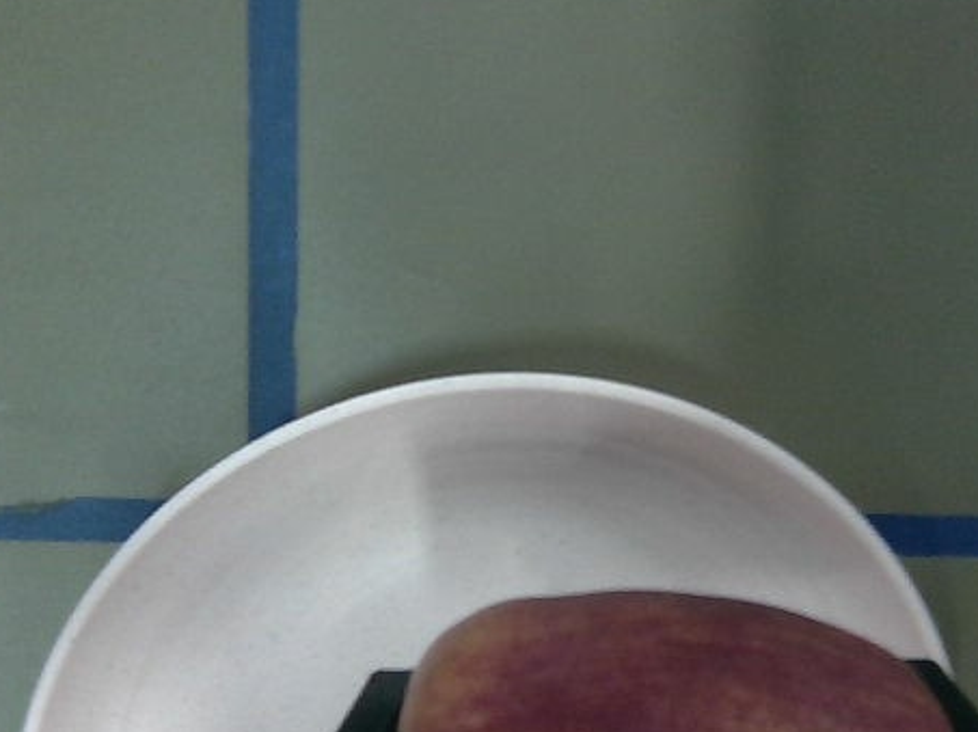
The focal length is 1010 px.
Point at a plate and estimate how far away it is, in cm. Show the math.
Pixel: (307, 566)
Edges: (40, 680), (830, 486)
Size in the image = √((830 - 40)² + (680 - 486)²) = 813 px
Actual size ≈ 15.8 cm
Distance = focal length · actual size / size in the image = 1010 · 15.8 / 813 = 19.6 cm
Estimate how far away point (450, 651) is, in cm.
12.9
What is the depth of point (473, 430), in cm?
20.5
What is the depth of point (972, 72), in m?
0.214
